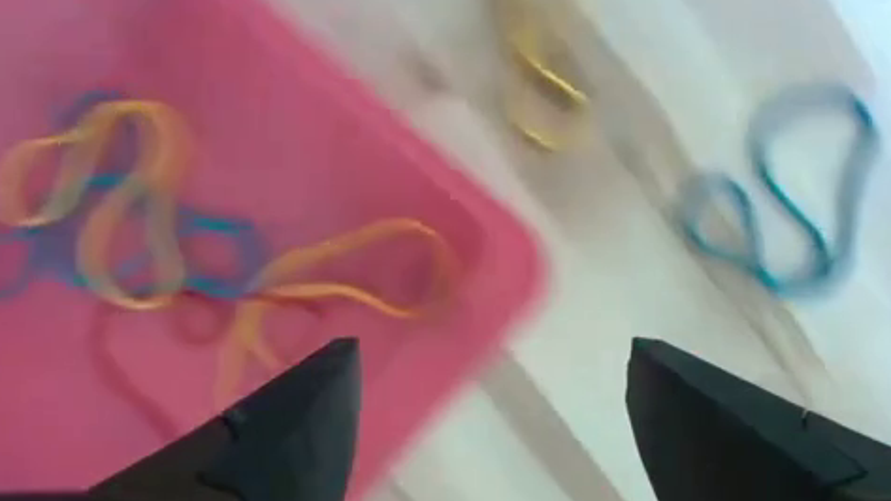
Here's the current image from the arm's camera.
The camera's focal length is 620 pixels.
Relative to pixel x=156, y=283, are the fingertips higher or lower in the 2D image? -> lower
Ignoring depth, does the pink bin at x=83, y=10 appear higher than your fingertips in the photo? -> yes
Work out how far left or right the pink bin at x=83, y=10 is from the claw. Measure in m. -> 0.150 left
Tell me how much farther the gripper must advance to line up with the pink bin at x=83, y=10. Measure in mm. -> 156
